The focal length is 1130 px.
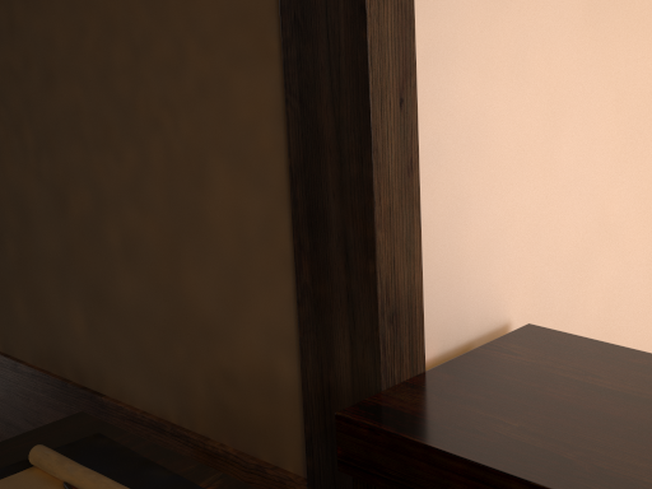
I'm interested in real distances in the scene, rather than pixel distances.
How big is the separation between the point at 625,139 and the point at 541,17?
389 mm

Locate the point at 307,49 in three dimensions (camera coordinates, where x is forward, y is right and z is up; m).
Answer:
(1.69, -0.03, 0.29)

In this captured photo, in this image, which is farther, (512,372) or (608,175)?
(608,175)

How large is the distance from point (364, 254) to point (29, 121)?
95cm

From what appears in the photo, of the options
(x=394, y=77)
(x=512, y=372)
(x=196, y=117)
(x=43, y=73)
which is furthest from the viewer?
(x=43, y=73)

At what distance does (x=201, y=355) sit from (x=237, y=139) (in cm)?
44

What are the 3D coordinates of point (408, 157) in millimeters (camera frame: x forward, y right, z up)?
(1699, 124, 132)

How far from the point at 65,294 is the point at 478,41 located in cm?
106

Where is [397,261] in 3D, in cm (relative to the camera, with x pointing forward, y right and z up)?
(172, 11, -3)

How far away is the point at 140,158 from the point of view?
2088 mm

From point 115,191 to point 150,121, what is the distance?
198 mm

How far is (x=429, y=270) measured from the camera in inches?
72.1

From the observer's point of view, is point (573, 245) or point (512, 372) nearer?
point (512, 372)

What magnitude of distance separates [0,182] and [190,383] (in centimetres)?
69

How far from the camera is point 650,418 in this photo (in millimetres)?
1583

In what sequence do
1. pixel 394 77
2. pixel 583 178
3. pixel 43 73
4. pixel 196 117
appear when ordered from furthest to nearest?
1. pixel 43 73
2. pixel 583 178
3. pixel 196 117
4. pixel 394 77

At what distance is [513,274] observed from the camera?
2.00 meters

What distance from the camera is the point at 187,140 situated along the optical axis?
1976mm

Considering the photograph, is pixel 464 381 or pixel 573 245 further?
pixel 573 245

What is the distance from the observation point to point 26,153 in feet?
7.80

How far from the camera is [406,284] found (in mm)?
1743

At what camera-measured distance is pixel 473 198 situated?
6.18 feet

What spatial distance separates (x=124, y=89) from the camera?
2.08 m
